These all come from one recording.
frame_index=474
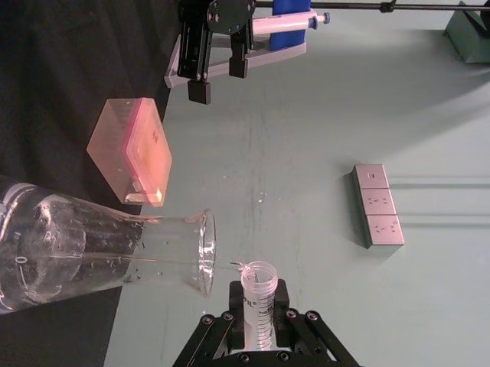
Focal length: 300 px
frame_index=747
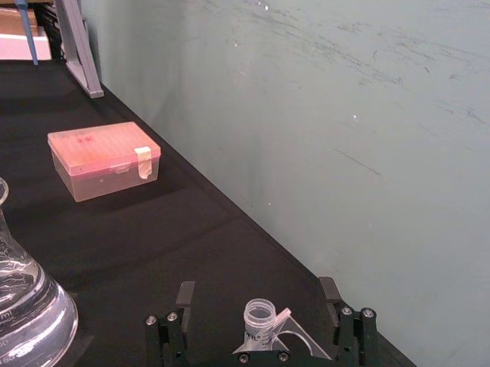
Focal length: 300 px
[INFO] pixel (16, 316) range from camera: 190 millimetres.
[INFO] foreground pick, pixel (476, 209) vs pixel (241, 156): Pixel (476, 209).
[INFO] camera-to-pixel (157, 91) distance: 1154 millimetres.
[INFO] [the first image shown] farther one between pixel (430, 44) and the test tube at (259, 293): Pixel (430, 44).
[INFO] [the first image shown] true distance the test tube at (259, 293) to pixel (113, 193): 291 millimetres.
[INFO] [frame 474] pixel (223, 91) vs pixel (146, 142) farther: Pixel (223, 91).
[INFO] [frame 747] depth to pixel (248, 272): 348 millimetres.
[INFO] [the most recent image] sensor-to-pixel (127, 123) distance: 432 millimetres.
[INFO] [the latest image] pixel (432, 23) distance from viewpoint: 488 millimetres.
